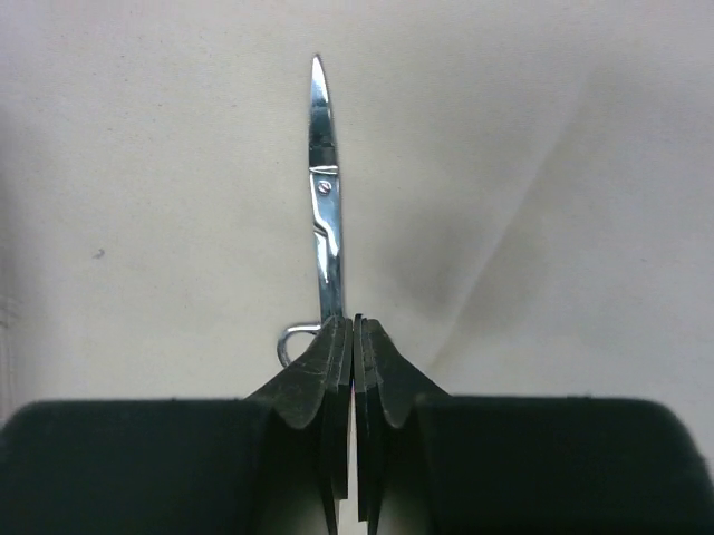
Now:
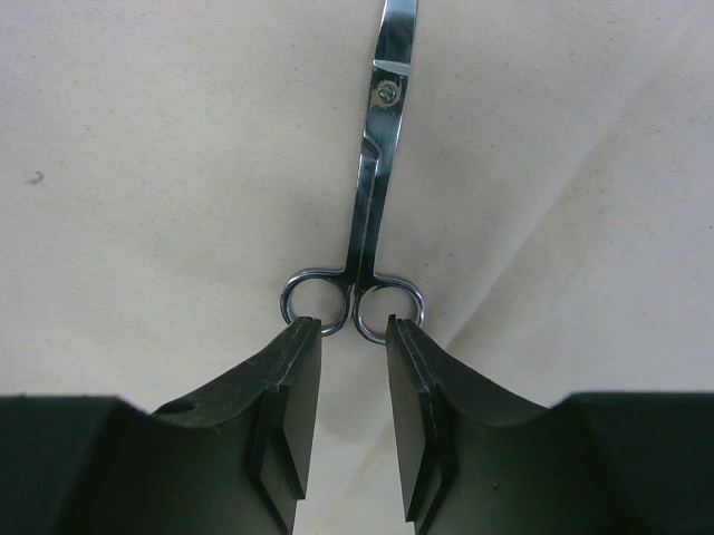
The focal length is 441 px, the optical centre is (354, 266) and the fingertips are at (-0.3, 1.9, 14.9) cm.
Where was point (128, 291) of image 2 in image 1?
[169, 334]
